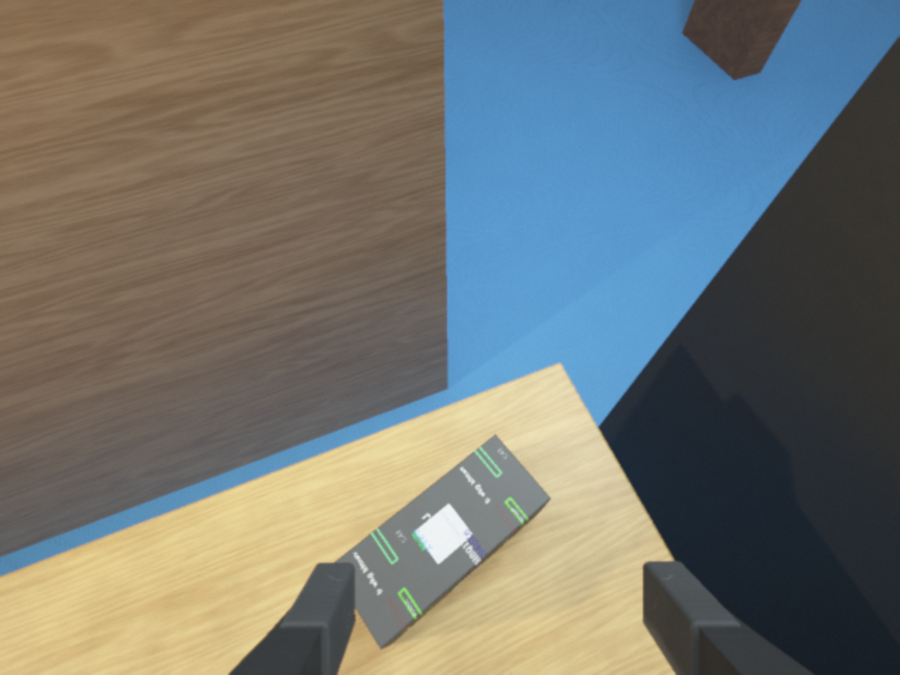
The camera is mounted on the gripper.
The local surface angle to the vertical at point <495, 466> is 90°.
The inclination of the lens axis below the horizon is 61°.
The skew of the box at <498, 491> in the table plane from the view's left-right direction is 38°.
